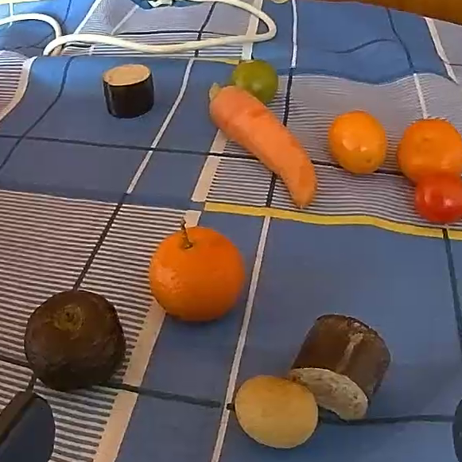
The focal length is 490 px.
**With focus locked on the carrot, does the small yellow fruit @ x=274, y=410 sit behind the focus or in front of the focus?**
In front of the focus.

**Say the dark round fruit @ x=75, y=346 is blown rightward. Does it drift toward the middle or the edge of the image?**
The middle.

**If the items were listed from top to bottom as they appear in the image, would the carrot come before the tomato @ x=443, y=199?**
Yes.

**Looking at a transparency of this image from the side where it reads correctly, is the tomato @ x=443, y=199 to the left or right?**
Right.

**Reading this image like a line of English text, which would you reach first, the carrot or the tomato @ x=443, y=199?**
The carrot.

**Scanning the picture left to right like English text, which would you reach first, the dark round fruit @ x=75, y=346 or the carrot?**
The dark round fruit.

